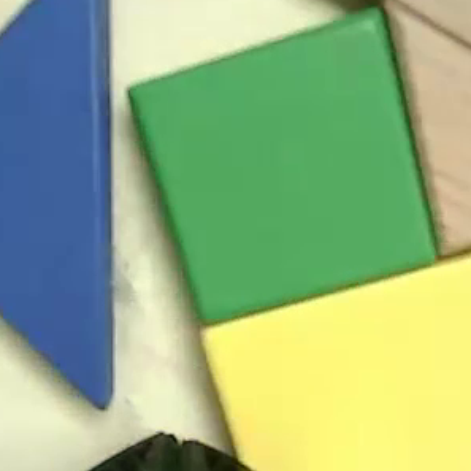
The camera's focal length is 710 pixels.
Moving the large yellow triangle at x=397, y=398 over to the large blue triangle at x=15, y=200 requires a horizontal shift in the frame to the left.
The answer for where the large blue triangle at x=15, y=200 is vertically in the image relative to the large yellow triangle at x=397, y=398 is up.
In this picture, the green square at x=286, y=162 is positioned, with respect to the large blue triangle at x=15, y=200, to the right.
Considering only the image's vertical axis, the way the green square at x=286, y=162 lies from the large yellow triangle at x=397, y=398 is up.
